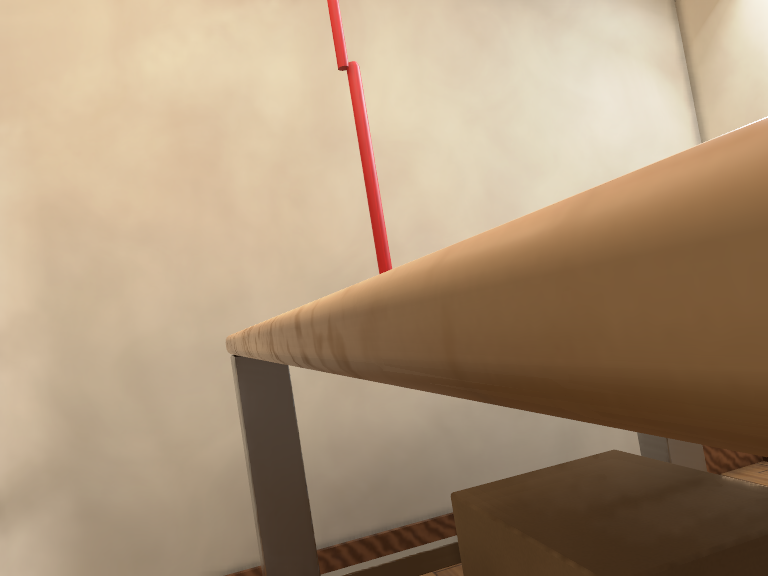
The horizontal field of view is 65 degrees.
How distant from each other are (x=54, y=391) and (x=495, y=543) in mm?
1197

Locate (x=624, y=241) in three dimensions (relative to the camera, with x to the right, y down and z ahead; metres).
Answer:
(0.034, -0.007, 0.085)

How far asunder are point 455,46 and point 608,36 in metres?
0.64

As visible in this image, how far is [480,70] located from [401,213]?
599 mm

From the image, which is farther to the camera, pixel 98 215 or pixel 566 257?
pixel 98 215

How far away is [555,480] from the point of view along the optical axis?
1297 millimetres

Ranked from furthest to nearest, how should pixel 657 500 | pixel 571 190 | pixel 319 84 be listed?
pixel 571 190 > pixel 319 84 > pixel 657 500

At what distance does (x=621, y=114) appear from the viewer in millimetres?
2228

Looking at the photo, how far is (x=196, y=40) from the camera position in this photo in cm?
178.8

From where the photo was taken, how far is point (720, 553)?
0.87 meters

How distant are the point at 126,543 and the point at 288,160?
46.18 inches

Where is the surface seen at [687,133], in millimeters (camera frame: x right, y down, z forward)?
(1176, -599, 2314)

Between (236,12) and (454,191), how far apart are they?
2.885ft

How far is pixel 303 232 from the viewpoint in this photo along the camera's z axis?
1828mm

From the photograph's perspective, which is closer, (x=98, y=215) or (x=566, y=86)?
(x=98, y=215)

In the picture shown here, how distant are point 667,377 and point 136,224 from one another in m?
1.78

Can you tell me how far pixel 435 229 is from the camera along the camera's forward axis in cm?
196.0

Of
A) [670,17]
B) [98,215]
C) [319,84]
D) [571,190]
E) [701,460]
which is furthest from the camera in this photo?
[670,17]

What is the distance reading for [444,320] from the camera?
148 mm

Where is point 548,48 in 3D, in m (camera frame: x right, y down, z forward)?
(0.595, -0.867, 2.160)

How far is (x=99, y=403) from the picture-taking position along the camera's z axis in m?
1.62

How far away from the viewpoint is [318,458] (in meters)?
1.78

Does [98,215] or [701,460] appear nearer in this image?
[701,460]
